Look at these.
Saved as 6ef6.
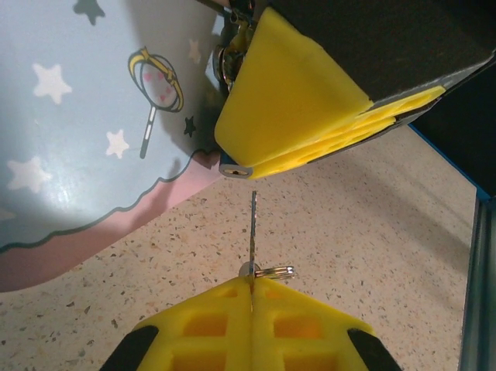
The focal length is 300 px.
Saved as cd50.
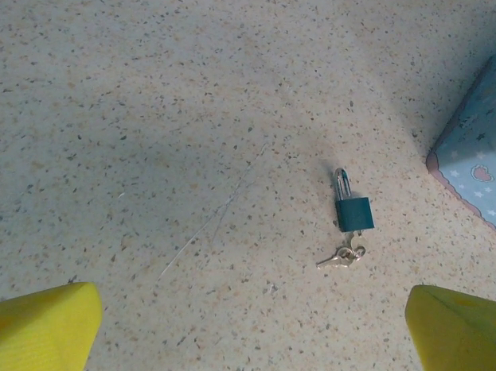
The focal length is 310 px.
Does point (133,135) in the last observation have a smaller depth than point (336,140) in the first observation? nope
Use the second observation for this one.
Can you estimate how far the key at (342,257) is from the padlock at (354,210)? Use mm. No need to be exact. 36
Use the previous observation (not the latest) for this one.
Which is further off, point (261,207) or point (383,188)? point (383,188)
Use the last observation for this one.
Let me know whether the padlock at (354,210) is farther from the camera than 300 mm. nope
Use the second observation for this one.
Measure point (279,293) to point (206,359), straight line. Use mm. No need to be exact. 64
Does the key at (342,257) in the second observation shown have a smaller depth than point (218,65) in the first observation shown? nope
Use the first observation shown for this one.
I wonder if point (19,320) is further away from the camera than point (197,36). yep
